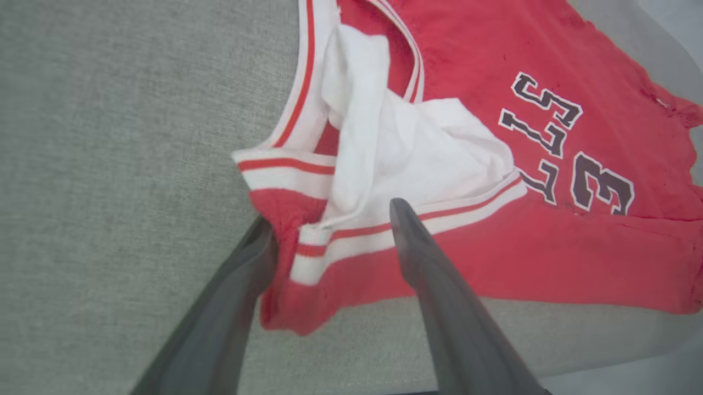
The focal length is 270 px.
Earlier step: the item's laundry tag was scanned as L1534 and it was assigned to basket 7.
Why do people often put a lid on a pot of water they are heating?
The lid traps heat so the water boils sooner.
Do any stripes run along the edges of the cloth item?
yes
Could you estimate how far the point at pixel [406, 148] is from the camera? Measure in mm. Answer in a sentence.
The point at pixel [406, 148] sits about 130 mm away.
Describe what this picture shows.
Two dark gripper fingers reach toward a crumpled red jersey with white trim and lettering, lying on a grey fabric surface.
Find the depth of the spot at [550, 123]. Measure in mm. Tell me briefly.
Approximately 201 mm.
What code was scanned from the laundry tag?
L1534
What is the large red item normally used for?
wearing on the body
